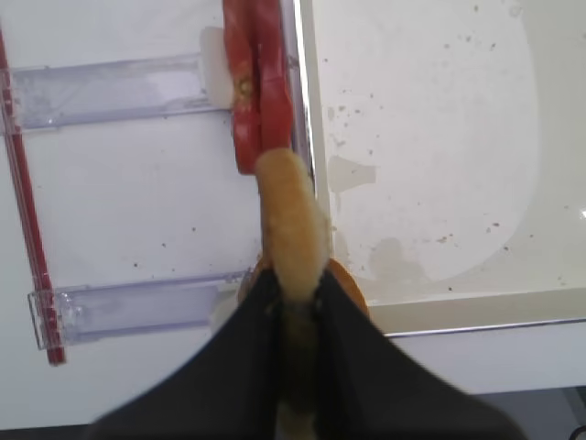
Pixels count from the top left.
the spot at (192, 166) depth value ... 28.4 cm
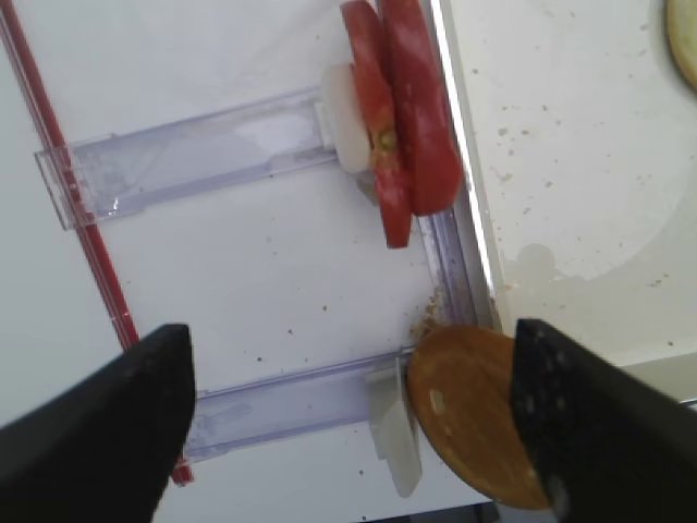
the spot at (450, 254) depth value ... 25.9 cm
